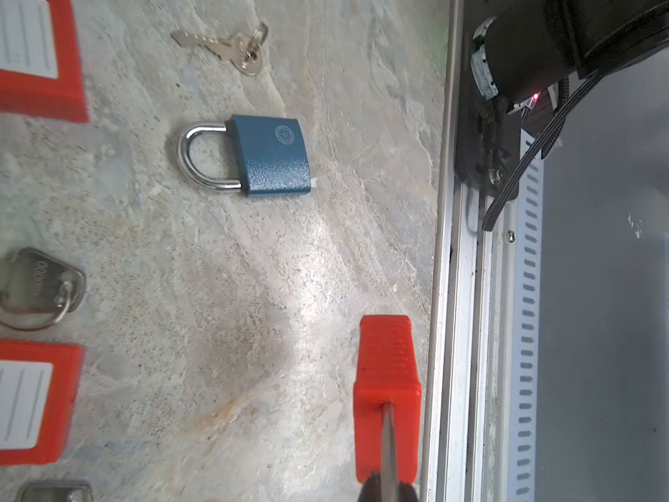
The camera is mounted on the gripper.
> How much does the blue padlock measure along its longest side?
6.1 cm
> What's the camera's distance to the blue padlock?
17.7 cm
